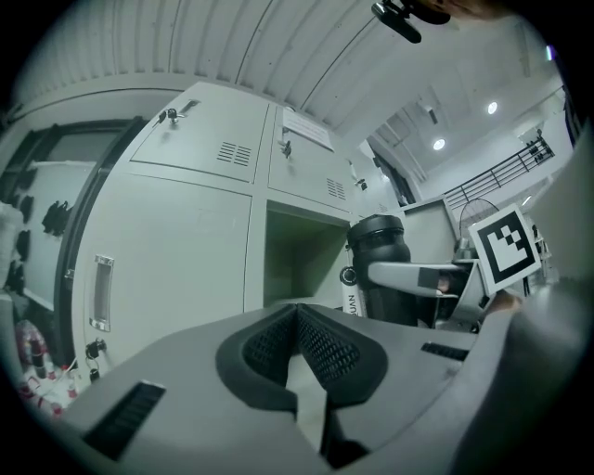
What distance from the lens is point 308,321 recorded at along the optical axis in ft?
0.30

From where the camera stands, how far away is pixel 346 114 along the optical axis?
1368 mm

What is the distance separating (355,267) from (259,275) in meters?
0.15

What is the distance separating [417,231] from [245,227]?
0.39 m

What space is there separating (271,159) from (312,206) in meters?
0.16

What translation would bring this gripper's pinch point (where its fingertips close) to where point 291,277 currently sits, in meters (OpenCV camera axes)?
(-0.034, 0.155, 0.576)

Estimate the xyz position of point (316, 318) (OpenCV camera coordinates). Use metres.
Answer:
(0.013, 0.055, 0.085)

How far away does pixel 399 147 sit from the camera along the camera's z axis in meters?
3.74

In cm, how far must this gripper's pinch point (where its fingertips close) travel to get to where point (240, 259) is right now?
14.4

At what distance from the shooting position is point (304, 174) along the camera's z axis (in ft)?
1.17

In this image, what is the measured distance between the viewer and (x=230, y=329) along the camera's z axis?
6.5 cm

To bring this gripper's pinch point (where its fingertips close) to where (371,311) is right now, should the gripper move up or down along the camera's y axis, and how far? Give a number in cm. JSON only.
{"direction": "down", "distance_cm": 4.1}

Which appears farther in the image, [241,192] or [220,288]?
[241,192]

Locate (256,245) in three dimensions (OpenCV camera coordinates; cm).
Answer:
(-6.9, 1.5, 23.4)

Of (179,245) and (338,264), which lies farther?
(338,264)

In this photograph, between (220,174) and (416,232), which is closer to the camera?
(220,174)

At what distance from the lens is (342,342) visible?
2.42 inches

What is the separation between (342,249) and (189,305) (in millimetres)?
403

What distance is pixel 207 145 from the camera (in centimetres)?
24.2

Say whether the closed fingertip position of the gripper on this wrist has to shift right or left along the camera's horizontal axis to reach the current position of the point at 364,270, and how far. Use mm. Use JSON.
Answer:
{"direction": "right", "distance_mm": 77}

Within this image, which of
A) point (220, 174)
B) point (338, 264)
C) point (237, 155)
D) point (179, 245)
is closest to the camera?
point (179, 245)

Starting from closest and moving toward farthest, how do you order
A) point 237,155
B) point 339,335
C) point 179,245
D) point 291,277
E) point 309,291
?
point 339,335 → point 179,245 → point 237,155 → point 309,291 → point 291,277

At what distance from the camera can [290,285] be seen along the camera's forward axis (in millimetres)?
673

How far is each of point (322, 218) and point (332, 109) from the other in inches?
71.34

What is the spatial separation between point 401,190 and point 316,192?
16.640ft

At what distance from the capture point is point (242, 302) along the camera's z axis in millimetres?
194

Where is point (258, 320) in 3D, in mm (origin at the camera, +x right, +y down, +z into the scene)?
(-24, 53, 79)
